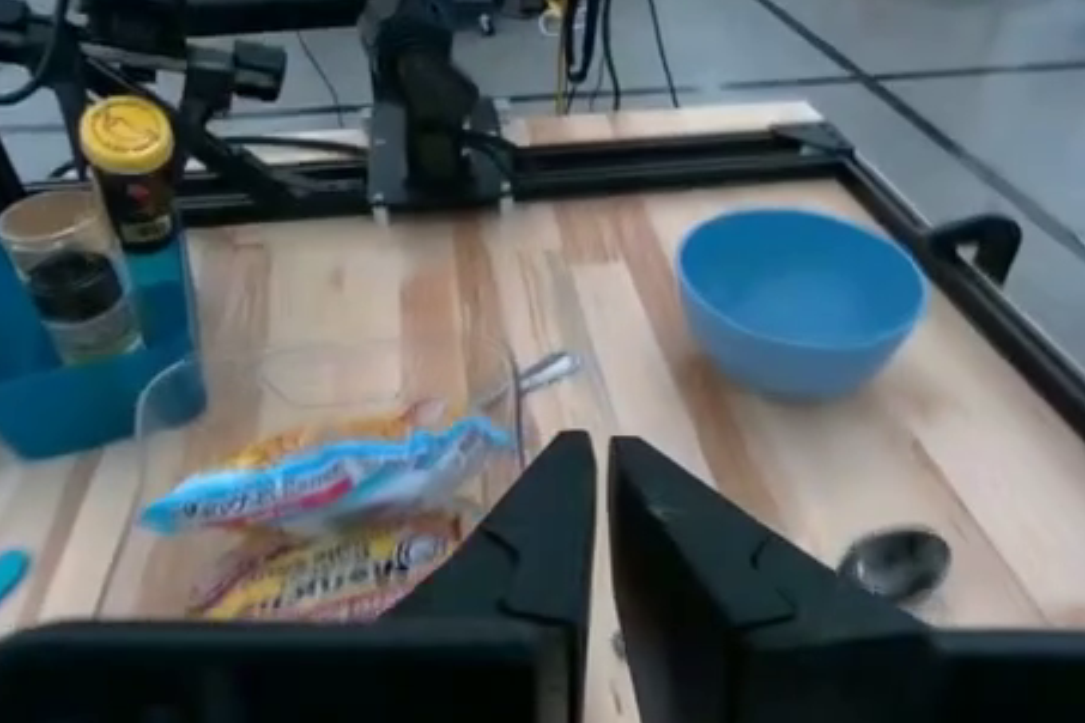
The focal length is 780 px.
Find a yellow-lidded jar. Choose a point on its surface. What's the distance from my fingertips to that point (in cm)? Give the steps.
Where the fingertips would meet: pixel (605, 467), depth: about 10.9 cm
Yellow-lidded jar: pixel (128, 128), depth: about 46.1 cm
Ahead = object depth - fingertip depth = 46.1 - 10.9 = 35.2 cm
Right of the fingertips: about -24.9 cm
Down from the fingertips: about -14.1 cm
Total distance = sqrt(ahead^2 + right^2 + down^2) = sqrt(35.2^2 + (-24.9)^2 + (-14.1)^2) = 45.4 cm
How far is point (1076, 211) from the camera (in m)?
2.403
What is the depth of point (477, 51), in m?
3.484
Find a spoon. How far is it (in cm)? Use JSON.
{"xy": [894, 561], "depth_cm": 37.6}
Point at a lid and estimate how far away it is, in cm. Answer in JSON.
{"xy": [75, 278], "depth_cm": 41.7}
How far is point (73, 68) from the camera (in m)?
0.467
